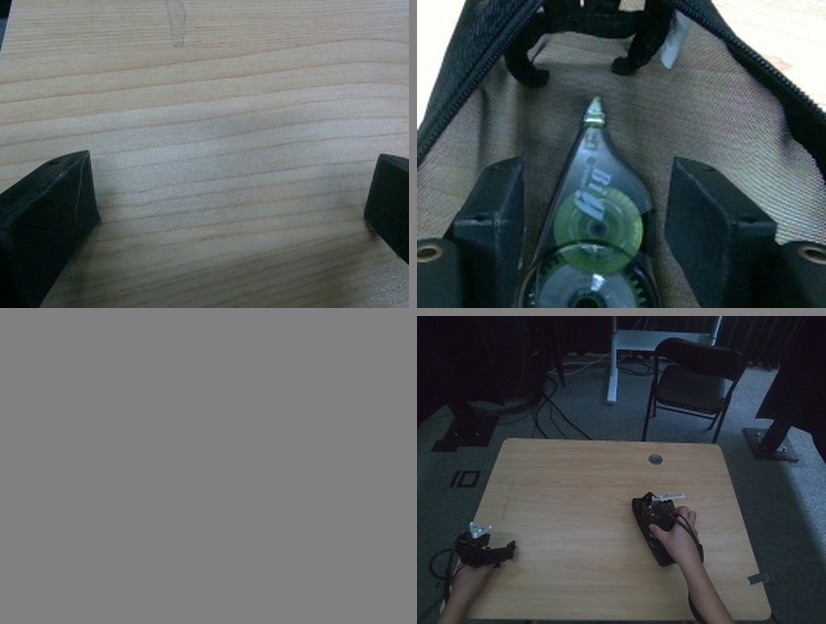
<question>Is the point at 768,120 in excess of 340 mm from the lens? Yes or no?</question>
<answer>No.</answer>
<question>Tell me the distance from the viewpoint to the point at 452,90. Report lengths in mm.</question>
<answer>85 mm.</answer>
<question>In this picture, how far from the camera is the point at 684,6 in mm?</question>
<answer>113 mm.</answer>
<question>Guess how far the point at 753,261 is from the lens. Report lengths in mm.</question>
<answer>77 mm.</answer>
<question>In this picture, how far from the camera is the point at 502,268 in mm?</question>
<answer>70 mm.</answer>
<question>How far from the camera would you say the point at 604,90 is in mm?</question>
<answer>173 mm.</answer>
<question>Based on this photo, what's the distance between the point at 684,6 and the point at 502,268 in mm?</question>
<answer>86 mm.</answer>
